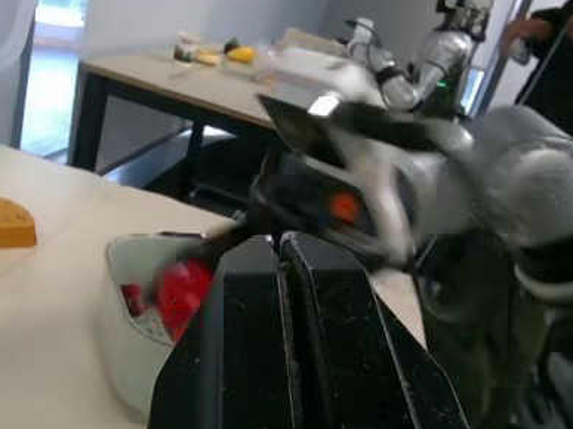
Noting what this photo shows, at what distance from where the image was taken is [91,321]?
46.4 cm

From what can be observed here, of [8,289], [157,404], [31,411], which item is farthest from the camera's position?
[8,289]

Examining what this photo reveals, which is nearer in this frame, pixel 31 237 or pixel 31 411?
pixel 31 411

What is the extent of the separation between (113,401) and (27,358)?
0.073 m

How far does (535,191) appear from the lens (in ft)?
1.091

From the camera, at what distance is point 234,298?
0.230ft

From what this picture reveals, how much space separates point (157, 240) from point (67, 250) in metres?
0.131

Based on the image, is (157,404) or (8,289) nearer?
(157,404)

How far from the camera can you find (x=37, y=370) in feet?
1.296

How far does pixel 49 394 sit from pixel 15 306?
0.351ft

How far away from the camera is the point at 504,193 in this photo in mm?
334

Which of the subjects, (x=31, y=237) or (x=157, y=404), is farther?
(x=31, y=237)

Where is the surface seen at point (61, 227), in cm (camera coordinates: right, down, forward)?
(-23.9, 1.3, 60.0)

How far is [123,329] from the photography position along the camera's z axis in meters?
0.363

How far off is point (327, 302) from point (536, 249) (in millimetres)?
323

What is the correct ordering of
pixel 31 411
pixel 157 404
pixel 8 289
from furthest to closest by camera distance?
pixel 8 289
pixel 31 411
pixel 157 404

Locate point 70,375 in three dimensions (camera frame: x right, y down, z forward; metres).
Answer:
(-0.153, 0.114, 0.401)

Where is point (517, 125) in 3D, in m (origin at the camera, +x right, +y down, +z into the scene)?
(0.127, -0.050, 0.339)

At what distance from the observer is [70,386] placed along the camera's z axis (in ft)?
1.281

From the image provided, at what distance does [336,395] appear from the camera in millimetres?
61

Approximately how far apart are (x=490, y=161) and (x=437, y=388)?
0.289 m

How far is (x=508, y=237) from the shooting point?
36.1cm
